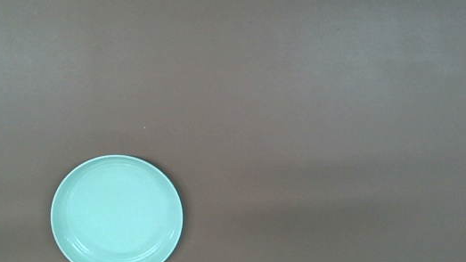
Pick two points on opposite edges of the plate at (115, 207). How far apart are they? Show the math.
True size: about 19.8 cm
Edge pixels: (51, 217), (182, 217)
Size in the image = 182 - 51 = 131 px
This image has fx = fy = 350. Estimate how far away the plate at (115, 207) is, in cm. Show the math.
Distance = focal length * true size / size in the image = 350 * 19.8 / 131 = 52.9 cm
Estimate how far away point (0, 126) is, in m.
0.517
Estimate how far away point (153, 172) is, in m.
0.525
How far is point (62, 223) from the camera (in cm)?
53.3
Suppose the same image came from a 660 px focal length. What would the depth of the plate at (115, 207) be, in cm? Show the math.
Distance = focal length * true size / size in the image = 660 * 19.8 / 131 = 99.8 cm
